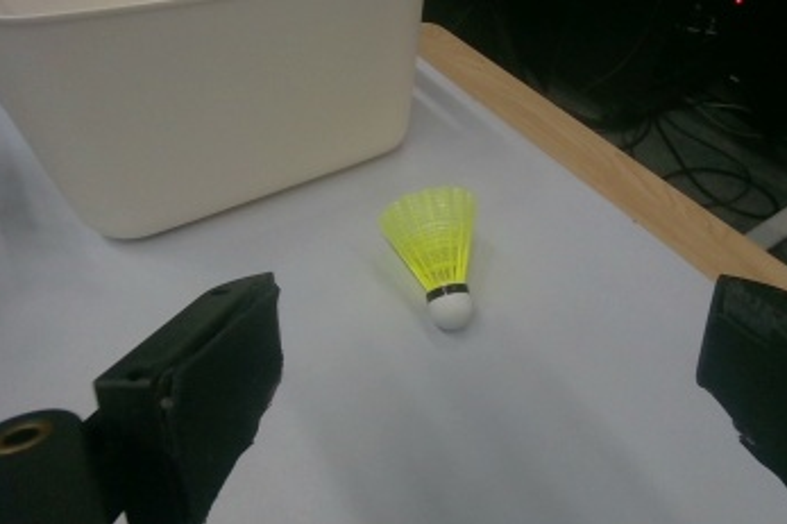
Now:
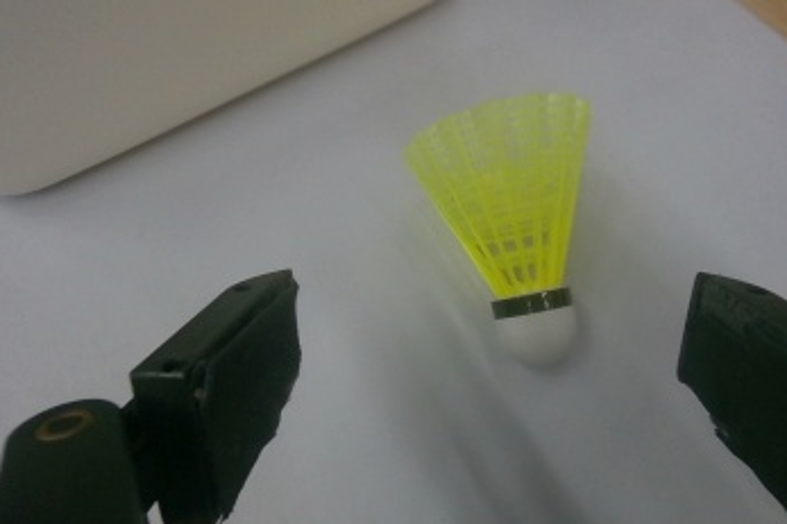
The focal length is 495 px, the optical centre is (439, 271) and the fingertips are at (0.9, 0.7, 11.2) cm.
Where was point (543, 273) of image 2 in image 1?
[453, 274]
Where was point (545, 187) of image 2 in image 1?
[454, 230]
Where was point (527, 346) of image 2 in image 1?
[444, 314]
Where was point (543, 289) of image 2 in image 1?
[453, 282]
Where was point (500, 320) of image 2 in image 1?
[430, 303]
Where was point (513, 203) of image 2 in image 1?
[438, 238]
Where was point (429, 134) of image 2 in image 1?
[393, 205]
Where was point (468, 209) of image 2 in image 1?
[414, 242]
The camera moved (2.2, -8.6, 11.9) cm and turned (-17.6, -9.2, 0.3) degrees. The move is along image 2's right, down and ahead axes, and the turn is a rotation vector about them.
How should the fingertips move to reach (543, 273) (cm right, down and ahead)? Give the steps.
Match in image 1: (453, 274)
Lens distortion: small
Corrected for the turn = (453, 274) rotated by (17.6, 9.2, -0.3) degrees = (536, 115)
Shift in y = 115 - 273 = -158 px
Pixels from centre = 115 - 271 = -156 px
Depth = (focal length * move down - pixels from centre * move ahead) / shift = (495 * (-8.6) - (-156) * 11.9) / (-158) = (-4257 - (-1856.4)) / (-158) = -2400.6 / (-158) = 15.2 cm
Right of the camera = (x - centre x) * depth / focal length = (543 - 439) * 15.2 / 495 = 3.2 cm
Down from the camera = (y - centre y) * depth / focal length = (273 - 271) * 15.2 / 495 = 0.1 cm
From the fingertips = (right, down, depth) - fingertips = (3.2, 0.1, 15.2) - (0.9, 0.7, 11.2) = (2.3, -0.6, 4.0) cm
If I closed now, would that point be between the fingertips? no
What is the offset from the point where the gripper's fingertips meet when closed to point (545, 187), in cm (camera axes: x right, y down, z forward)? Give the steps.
Match in image 1: (454, 230)
Lens distortion: small
Corrected for the turn = (454, 230) rotated by (17.6, 9.2, -0.3) degrees = (539, 65)
Shift in y = 65 - 187 = -122 px
Pixels from centre = 65 - 271 = -206 px
Depth = (focal length * move down - pixels from centre * move ahead) / shift = (495 * (-8.6) - (-206) * 11.9) / (-122) = (-4257 - (-2451.4)) / (-122) = -1805.6 / (-122) = 14.8 cm
Right of the camera = (x - centre x) * depth / focal length = (545 - 439) * 14.8 / 495 = 3.2 cm
Down from the camera = (y - centre y) * depth / focal length = (187 - 271) * 14.8 / 495 = -2.5 cm
From the fingertips = (right, down, depth) - fingertips = (3.2, -2.5, 14.8) - (0.9, 0.7, 11.2) = (2.3, -3.2, 3.6) cm
If I closed now, would that point be between the fingertips? no
